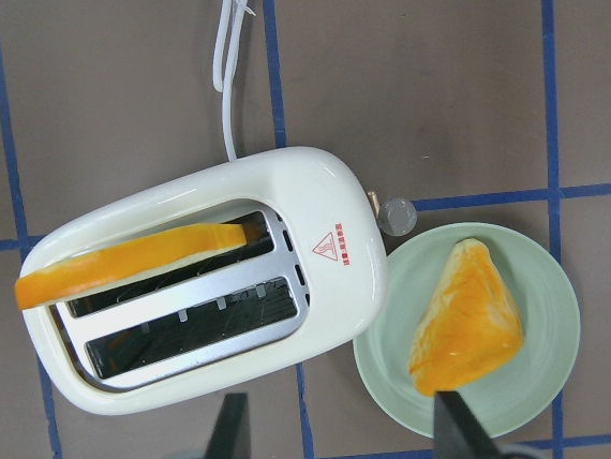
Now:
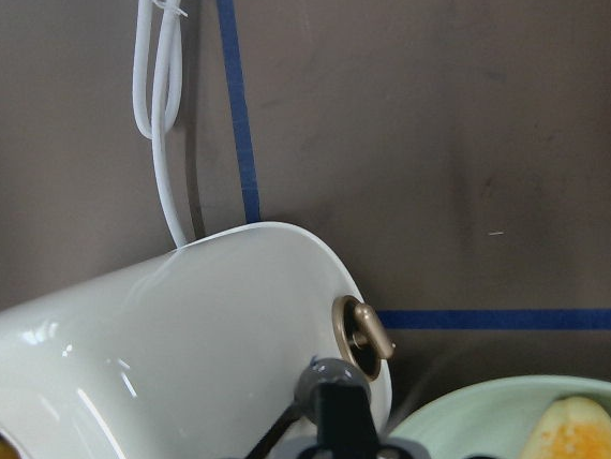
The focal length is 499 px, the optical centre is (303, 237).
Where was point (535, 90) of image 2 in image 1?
[444, 83]
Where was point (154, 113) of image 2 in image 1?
[225, 77]
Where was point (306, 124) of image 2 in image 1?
[319, 93]
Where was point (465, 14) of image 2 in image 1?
[411, 40]
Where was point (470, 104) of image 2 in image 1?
[412, 87]
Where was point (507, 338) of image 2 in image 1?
[430, 214]
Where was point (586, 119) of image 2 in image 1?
[467, 99]
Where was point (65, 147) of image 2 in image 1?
[129, 98]
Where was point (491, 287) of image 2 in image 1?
[422, 187]
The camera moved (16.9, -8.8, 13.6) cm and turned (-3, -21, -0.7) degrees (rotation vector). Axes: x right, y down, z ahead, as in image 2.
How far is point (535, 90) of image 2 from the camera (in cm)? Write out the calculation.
In image 1: (444, 83)
Lens distortion: small
Without the rotation = (444, 83) rotated by (3, 21, 0.7) degrees = (685, 22)
Shift in x = 685 - 535 = 150 px
Pixels from centre = 685 - 303 = 382 px
Depth = (focal length × move right - pixels from centre × move ahead) / shift = (499 × 16.9 - 382 × 13.6) / 150 = (8433.1 - 5195.2) / 150 = 3237.9 / 150 = 21.6 cm
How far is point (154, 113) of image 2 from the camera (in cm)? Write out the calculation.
In image 1: (225, 77)
Lens distortion: small
Without the rotation = (225, 77) rotated by (3, 21, 0.7) degrees = (413, 46)
Shift in x = 413 - 154 = 259 px
Pixels from centre = 413 - 303 = 110 px
Depth = (focal length × move right - pixels from centre × move ahead) / shift = (499 × 16.9 - 110 × 13.6) / 259 = (8433.1 - 1496) / 259 = 6937.1 / 259 = 26.8 cm
